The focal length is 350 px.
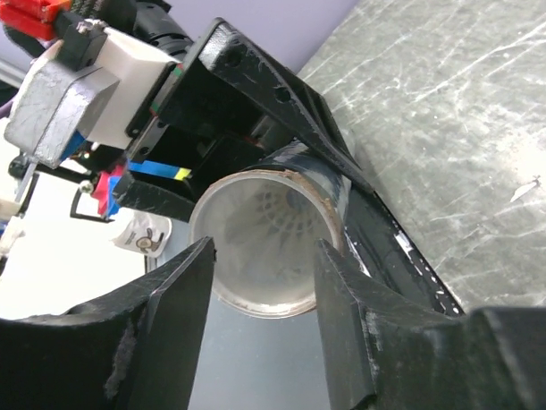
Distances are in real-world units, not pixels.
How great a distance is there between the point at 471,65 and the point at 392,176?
0.17m

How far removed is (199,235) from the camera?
15.8cm

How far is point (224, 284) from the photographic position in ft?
0.53

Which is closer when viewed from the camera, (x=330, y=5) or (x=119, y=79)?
(x=119, y=79)

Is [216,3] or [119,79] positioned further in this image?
[216,3]

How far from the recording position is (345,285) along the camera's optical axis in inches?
3.59

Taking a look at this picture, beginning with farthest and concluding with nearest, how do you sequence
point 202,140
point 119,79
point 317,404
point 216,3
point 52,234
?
point 52,234 > point 216,3 > point 317,404 > point 202,140 > point 119,79

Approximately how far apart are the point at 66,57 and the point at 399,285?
1.222 ft

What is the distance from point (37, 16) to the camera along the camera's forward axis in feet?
0.44

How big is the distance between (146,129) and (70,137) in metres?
0.06

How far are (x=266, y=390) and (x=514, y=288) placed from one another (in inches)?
13.05

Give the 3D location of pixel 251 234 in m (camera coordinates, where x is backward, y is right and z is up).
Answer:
(-0.169, -0.010, -0.014)

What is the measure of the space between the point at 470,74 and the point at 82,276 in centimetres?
248.3

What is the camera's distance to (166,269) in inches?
4.14

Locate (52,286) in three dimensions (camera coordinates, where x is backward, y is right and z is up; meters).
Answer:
(-2.178, -1.375, -0.504)

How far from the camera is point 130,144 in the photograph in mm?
204

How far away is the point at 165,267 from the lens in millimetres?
106

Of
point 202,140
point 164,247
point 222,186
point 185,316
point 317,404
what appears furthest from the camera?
point 164,247

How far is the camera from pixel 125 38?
168 millimetres

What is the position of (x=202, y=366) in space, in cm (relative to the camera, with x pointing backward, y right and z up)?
(-60.3, -12.1, -27.7)

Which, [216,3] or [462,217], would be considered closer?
[462,217]

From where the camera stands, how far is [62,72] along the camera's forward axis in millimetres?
135

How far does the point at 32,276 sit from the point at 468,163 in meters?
2.46
